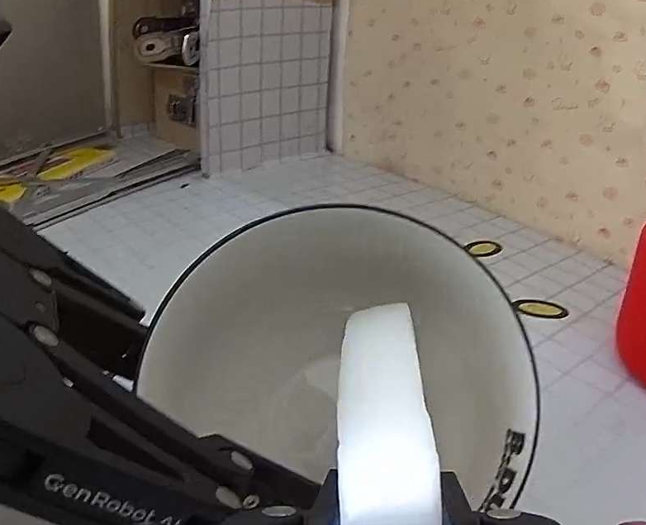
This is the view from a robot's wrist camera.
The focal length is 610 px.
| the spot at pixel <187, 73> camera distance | 588 mm |
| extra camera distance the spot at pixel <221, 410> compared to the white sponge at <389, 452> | 74 mm |
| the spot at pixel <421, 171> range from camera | 530 mm |
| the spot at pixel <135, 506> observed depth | 118 mm |
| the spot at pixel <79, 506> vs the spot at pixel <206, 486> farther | the spot at pixel <206, 486> |
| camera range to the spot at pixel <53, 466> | 104 mm |
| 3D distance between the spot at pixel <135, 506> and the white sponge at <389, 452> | 59 mm |
